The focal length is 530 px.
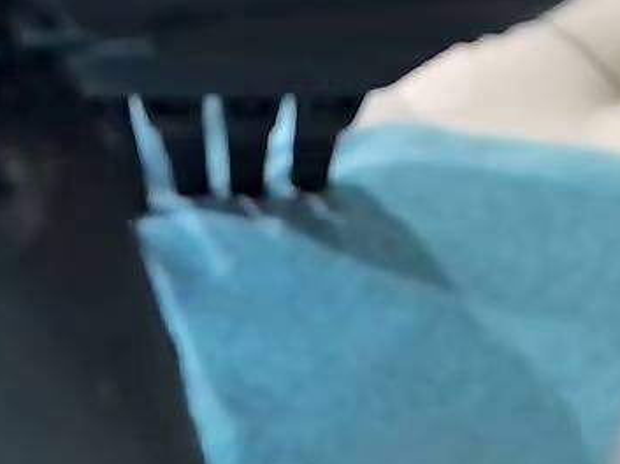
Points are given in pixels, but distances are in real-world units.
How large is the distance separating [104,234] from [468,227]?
83 mm

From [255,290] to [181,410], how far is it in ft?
0.113

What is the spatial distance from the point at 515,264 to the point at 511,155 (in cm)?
2.7

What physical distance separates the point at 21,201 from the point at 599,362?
0.365 feet

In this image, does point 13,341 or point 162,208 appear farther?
point 162,208

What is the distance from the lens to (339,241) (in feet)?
0.386

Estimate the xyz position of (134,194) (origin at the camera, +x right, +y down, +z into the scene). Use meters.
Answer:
(-0.028, -0.006, 0.081)

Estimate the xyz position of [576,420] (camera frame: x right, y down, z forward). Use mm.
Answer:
(51, 37, 113)

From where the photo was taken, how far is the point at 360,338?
115mm

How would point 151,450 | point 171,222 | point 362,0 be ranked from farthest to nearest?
point 171,222 > point 151,450 > point 362,0

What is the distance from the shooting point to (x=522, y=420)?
0.371 feet

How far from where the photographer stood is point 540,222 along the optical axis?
4.84 inches

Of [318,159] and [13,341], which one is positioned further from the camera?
[318,159]

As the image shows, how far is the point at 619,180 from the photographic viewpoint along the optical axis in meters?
0.128

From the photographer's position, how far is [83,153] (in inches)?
2.42

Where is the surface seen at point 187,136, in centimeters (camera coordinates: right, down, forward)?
(-2.4, -1.8, 9.9)

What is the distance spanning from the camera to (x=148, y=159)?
4.08 inches

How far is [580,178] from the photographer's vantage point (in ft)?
0.416

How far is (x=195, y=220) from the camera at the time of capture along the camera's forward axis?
111mm

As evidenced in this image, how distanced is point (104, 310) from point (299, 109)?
51 millimetres

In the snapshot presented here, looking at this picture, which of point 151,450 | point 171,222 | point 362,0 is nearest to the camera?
point 362,0

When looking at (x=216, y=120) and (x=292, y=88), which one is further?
(x=216, y=120)

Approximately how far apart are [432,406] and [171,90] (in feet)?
0.274
